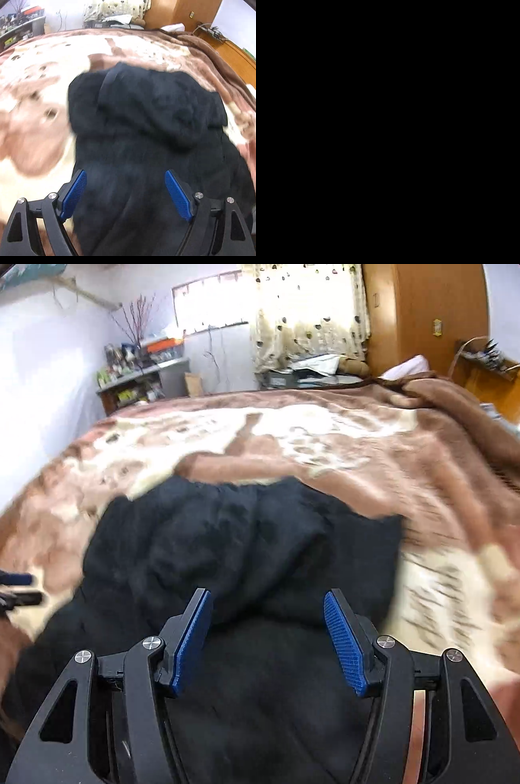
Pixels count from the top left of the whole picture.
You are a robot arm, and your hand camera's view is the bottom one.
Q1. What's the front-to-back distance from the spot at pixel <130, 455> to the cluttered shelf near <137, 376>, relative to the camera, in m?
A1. 0.724 m

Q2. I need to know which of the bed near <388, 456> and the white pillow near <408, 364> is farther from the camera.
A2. The white pillow

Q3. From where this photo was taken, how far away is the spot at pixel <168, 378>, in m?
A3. 1.544 m

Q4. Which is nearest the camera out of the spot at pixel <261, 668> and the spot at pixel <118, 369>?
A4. The spot at pixel <261, 668>

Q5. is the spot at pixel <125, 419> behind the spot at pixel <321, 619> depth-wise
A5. Yes

